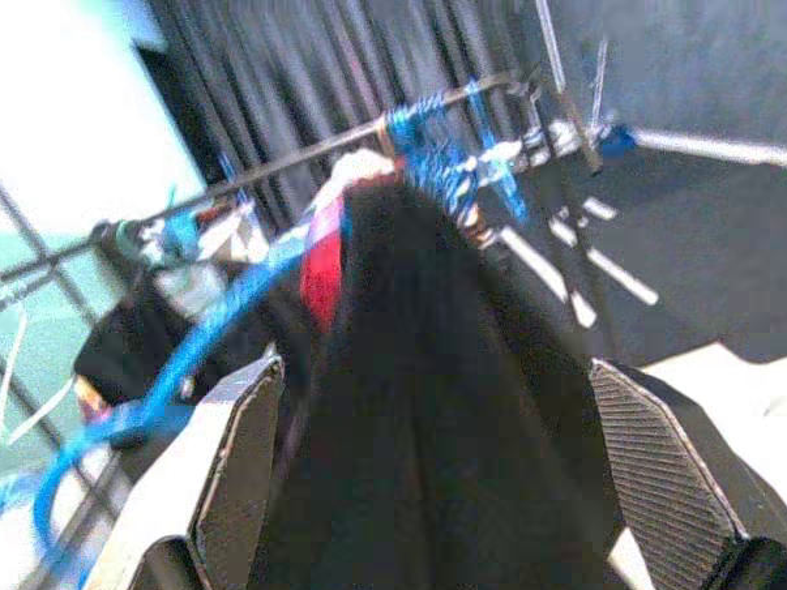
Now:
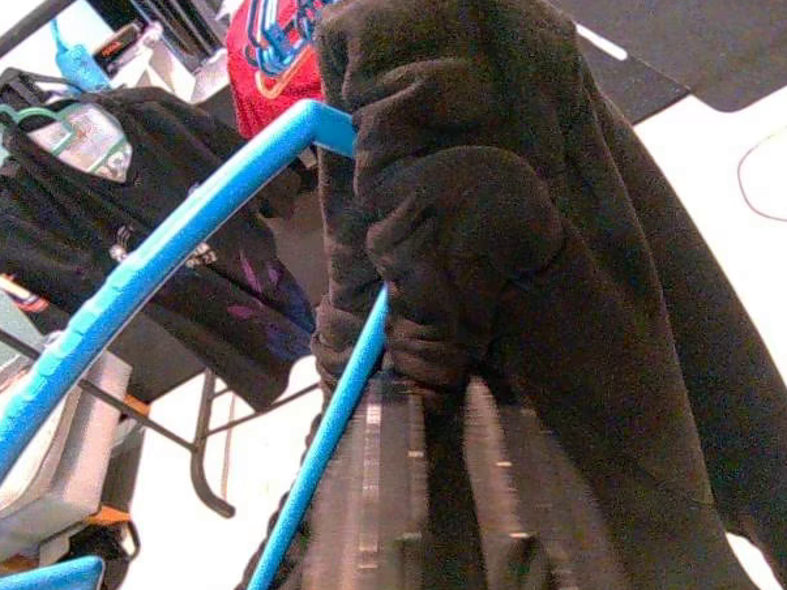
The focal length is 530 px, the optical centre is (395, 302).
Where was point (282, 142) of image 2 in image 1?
moved
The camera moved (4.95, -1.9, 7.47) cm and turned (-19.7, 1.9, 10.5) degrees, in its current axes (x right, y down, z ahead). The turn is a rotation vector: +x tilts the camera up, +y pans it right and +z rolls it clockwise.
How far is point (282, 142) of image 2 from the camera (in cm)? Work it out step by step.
Match in image 1: it moved, so can't triangulate
Depth ≈ 8.3 cm
